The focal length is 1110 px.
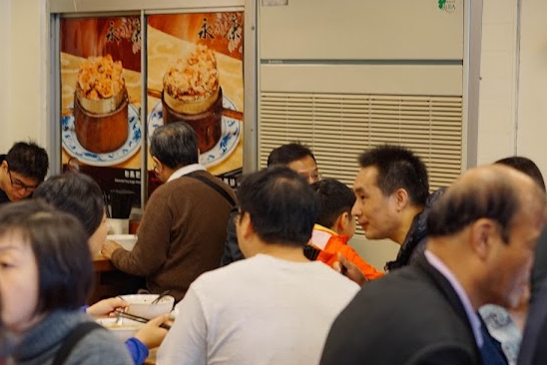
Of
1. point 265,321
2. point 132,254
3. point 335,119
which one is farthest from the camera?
point 335,119

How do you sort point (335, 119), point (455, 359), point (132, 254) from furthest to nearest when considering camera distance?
1. point (335, 119)
2. point (132, 254)
3. point (455, 359)

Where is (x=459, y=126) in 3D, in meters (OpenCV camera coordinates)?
(0.93, -0.28, 5.58)

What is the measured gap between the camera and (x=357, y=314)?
2.17 metres

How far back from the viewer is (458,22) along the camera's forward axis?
5.53 m

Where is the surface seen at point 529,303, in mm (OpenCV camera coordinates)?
(504, 239, 2181)

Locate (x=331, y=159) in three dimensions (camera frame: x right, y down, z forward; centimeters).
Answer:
(32, -13, 617)

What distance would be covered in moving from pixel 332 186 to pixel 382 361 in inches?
119

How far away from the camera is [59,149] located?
25.0ft

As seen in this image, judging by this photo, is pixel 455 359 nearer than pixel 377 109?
Yes

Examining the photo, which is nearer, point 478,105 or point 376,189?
point 376,189

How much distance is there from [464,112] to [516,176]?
11.1ft

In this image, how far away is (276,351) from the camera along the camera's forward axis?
9.57ft

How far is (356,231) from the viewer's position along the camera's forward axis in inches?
238

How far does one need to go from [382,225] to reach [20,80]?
4204mm

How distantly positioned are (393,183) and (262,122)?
2358 mm

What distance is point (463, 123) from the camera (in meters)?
5.55

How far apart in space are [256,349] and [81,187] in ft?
2.50

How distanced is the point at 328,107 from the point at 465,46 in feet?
3.02

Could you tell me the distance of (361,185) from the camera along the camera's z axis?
13.7ft

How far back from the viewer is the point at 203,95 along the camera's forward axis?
22.1 feet

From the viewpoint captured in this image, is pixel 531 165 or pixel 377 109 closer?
pixel 531 165

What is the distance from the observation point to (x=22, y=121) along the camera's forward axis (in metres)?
7.67
